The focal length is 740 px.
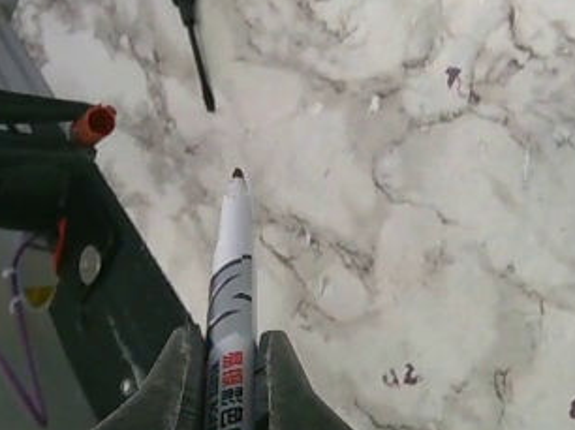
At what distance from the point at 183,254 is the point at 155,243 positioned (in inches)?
1.38

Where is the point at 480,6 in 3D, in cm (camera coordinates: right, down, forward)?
(8.4, -9.1, 32.8)

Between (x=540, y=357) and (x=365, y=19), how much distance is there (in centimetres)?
19.0

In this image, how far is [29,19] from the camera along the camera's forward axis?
0.707 metres

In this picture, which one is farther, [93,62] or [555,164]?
[93,62]

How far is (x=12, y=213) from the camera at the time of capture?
55.8cm

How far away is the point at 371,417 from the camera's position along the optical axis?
343mm

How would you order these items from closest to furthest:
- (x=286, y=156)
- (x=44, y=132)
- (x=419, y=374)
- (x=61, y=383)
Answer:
(x=44, y=132) → (x=419, y=374) → (x=286, y=156) → (x=61, y=383)

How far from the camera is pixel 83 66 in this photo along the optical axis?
609mm

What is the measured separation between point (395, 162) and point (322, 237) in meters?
0.057

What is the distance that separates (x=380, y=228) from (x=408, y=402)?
3.25 inches

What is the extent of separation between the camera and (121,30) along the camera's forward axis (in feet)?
1.866

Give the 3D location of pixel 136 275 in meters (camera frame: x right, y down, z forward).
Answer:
(-0.105, 0.042, 0.508)

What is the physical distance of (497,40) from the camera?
1.049 ft

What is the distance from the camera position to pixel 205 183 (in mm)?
462

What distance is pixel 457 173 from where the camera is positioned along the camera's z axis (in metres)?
0.325

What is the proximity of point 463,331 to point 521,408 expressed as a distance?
4.0cm

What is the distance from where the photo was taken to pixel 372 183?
0.361 metres

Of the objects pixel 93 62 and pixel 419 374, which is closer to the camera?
pixel 419 374

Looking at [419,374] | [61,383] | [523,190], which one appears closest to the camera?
[523,190]

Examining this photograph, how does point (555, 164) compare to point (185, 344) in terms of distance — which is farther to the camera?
point (555, 164)

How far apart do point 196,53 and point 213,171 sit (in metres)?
0.082

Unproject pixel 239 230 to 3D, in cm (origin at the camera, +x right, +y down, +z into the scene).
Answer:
(-1.1, 0.4, 16.5)
